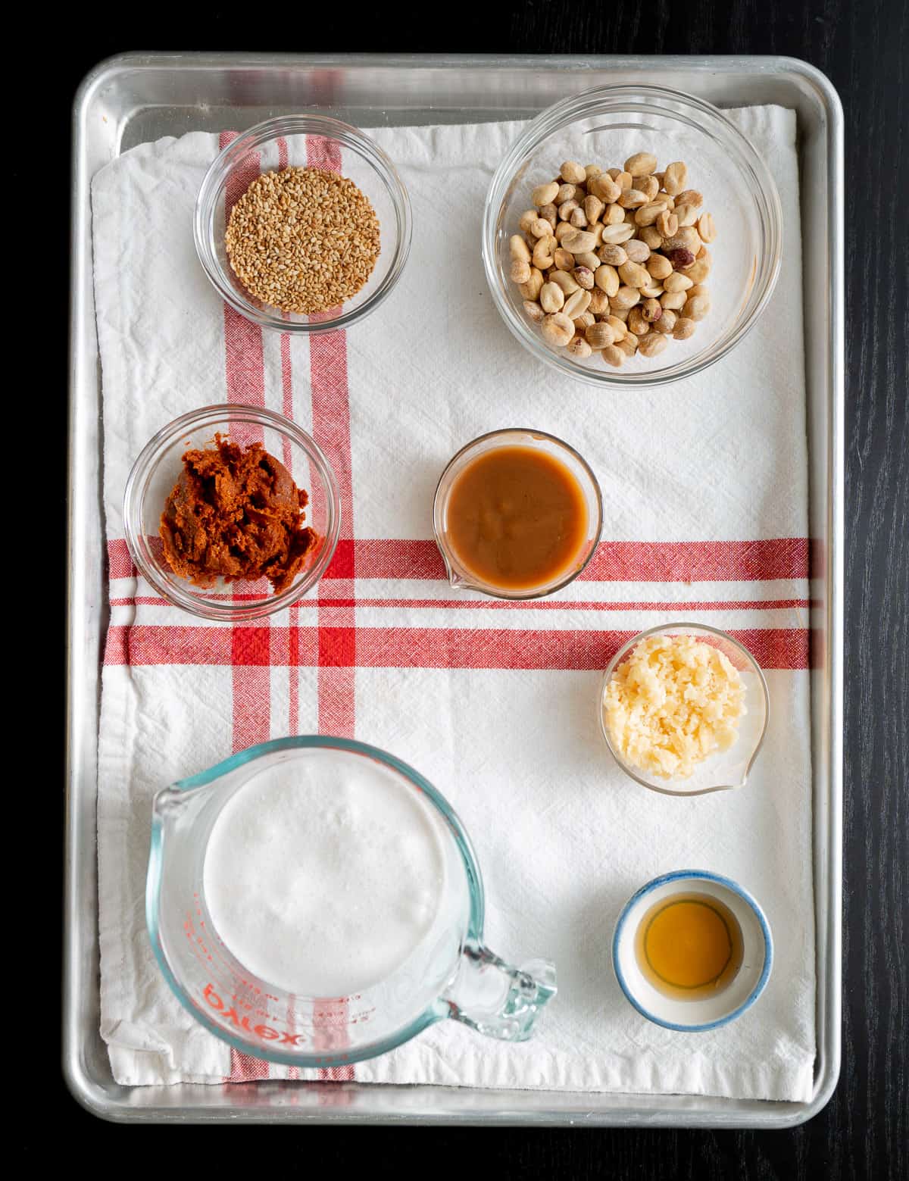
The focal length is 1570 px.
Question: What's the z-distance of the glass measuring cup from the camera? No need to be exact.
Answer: About 600 millimetres.

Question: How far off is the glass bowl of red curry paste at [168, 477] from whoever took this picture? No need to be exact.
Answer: About 653 millimetres.

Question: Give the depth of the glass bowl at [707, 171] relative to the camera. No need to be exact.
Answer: Roughly 654 millimetres.

